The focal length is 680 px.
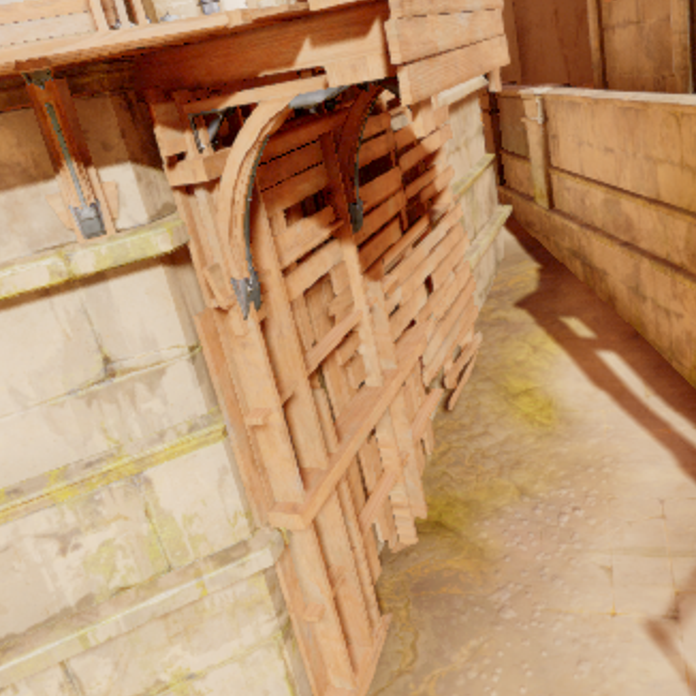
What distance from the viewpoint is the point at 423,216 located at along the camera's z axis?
7.24 metres

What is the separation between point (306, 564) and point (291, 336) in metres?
1.62

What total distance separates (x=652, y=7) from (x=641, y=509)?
5.54m

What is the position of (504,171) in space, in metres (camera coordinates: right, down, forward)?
(2.98, -3.36, 12.50)

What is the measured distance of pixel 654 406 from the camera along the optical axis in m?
7.60

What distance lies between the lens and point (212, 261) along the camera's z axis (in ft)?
13.4

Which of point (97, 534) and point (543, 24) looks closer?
point (97, 534)

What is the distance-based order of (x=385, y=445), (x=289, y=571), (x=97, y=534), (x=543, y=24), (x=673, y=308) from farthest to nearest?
(x=543, y=24) > (x=673, y=308) > (x=385, y=445) > (x=289, y=571) > (x=97, y=534)

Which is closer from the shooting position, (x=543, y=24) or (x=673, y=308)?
(x=673, y=308)

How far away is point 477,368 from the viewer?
28.7 feet

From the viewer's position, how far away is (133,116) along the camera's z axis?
3804 millimetres

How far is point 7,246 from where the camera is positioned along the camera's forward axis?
371cm

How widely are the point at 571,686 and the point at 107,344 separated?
13.2 feet

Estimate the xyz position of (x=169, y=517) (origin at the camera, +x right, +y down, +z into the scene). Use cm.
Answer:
(-110, 104, 447)

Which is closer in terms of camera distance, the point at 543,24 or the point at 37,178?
the point at 37,178

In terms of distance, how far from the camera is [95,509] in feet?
14.0

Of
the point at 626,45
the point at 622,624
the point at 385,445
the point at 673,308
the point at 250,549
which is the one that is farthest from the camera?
the point at 626,45

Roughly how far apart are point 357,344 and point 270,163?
184 centimetres

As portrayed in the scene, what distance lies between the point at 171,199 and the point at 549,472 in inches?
189

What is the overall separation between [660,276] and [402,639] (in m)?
4.95

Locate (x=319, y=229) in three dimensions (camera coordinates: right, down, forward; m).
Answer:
(-0.21, -0.91, 5.12)

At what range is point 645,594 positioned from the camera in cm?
553

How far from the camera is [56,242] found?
12.4ft
